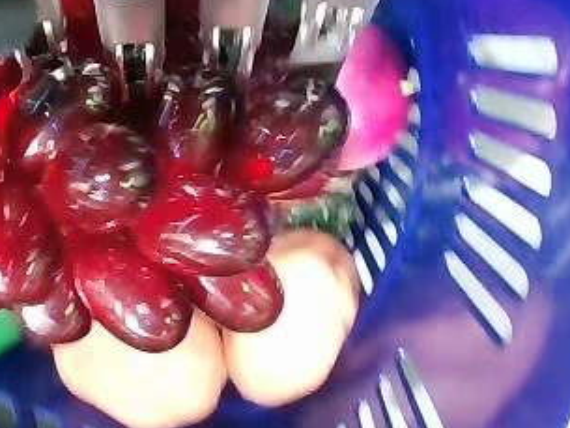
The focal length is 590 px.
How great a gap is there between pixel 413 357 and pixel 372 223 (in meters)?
0.078

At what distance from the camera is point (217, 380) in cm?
30.6

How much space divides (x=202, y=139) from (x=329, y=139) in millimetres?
24

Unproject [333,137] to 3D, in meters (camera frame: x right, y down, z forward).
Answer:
(0.009, -0.014, 0.118)

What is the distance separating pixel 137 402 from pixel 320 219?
0.451 ft

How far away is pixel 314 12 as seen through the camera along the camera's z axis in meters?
0.121

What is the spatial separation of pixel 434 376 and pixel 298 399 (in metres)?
0.093

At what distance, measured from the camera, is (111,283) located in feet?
0.321

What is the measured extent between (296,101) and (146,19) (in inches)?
1.37

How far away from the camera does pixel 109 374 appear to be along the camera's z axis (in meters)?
0.294

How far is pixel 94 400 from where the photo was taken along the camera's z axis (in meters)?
0.297

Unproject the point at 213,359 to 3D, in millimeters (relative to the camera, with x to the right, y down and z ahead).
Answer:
(-37, 77, 305)

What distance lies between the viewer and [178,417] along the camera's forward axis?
0.975ft

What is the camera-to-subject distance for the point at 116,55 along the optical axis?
0.400ft

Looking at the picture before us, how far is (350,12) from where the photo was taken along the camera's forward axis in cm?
12.0

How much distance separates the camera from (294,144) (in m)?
0.114

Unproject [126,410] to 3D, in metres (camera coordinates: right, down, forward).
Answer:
(-0.081, 0.102, 0.293)
